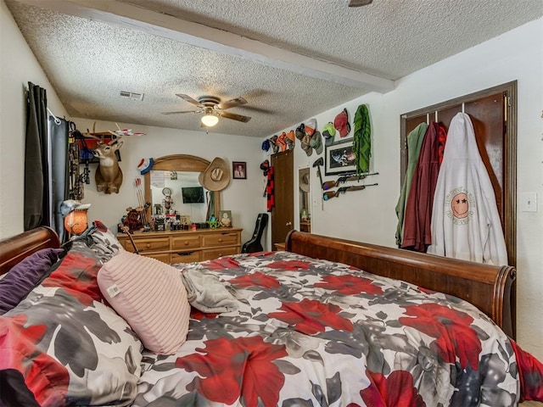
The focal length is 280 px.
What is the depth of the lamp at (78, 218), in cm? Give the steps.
Endpoints: (75, 200), (75, 235)
Real span ≈ 24.2 cm
Span in pixels = 235 − 200 = 35 px
Distance = focal length × real span ÷ span in pixels = 280 × 24.2 ÷ 35 = 193.6 cm
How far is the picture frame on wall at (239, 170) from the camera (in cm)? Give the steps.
Endpoints: (239, 161), (239, 179)
Real span ≈ 31.3 cm
Span in pixels = 179 − 161 = 18 px
Distance = focal length × real span ÷ span in pixels = 280 × 31.3 ÷ 18 = 486.9 cm
